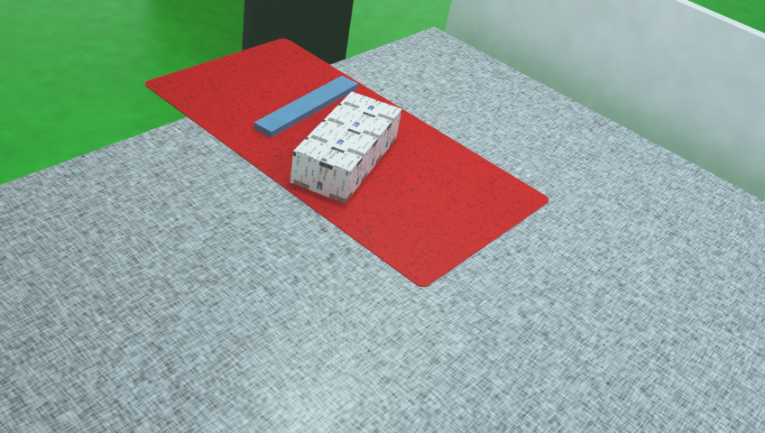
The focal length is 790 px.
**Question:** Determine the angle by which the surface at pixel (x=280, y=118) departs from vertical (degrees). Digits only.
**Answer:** 90

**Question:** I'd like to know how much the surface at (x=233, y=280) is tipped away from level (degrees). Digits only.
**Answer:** 0

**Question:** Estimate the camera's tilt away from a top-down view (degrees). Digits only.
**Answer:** 52

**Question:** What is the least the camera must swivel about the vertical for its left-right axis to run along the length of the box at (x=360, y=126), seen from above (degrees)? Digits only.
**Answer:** 68

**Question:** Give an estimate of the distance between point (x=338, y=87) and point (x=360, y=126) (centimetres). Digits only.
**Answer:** 18

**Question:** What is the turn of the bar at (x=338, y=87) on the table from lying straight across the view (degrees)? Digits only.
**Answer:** 55

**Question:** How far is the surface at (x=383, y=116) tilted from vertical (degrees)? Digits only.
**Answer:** 90

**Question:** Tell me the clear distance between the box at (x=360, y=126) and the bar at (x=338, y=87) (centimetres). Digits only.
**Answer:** 5

